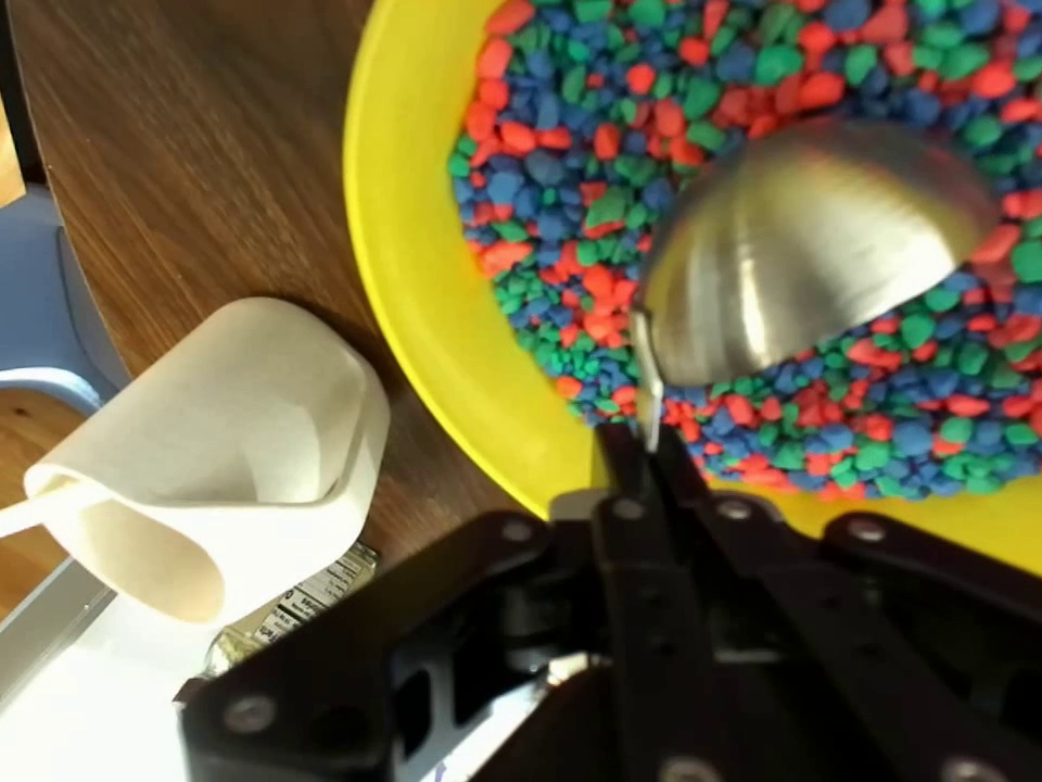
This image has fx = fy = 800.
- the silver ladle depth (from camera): 12.6 cm.
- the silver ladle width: 3.5 cm.
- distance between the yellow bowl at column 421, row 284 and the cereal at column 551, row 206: 3.6 cm.
